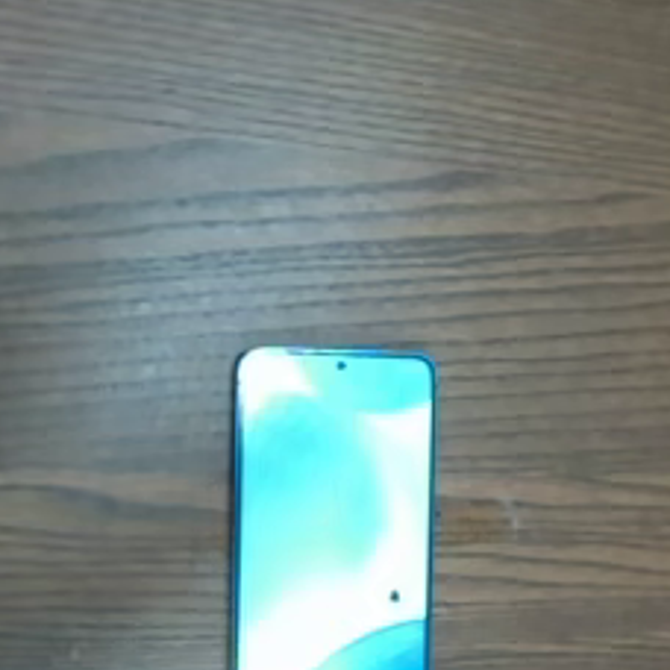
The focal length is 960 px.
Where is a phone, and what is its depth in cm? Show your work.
Position in the image: (336, 406)
Opposite edges: (232, 563), (429, 566)
Size in the image = √((429 - 232)² + (566 - 563)²) = 197 px
Real size ≈ 7.4 cm
Depth = focal length × real size / size in the image = 960 × 7.4 / 197 = 36.1 cm
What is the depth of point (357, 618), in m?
0.36
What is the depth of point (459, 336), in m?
0.38
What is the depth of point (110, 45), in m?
0.33
